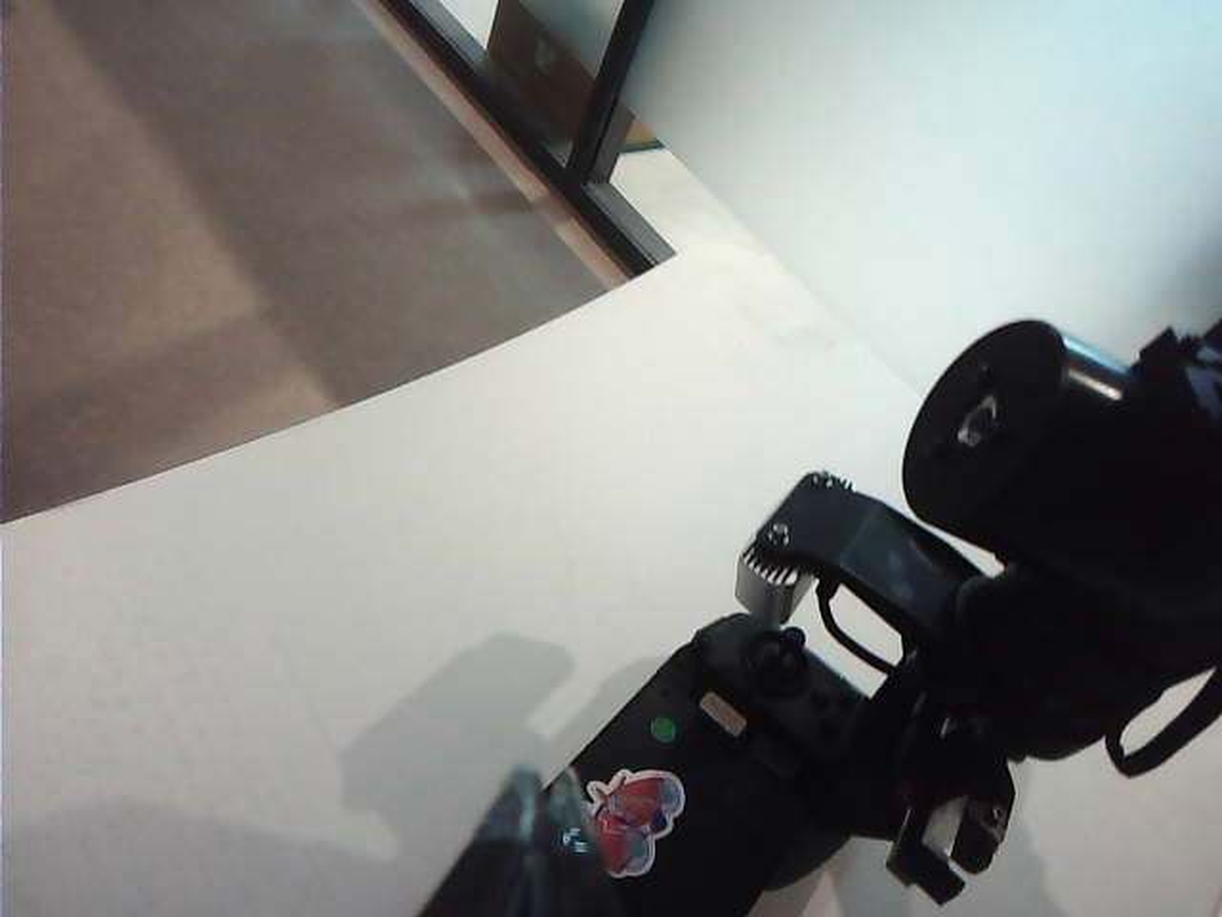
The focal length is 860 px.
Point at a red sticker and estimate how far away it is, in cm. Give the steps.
Pixel: (634, 816)
Endpoints: (634, 772), (634, 875)
Size in pixels = 875 - 772 = 103 px
Physical size ≈ 3.6 cm
Distance from the camera = focal length × physical size / size in pixels = 860 × 3.6 / 103 = 30.1 cm
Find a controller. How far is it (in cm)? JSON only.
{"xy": [709, 801], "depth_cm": 33.0}
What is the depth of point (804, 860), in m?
0.348
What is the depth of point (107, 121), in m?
1.536
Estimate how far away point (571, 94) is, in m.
1.817
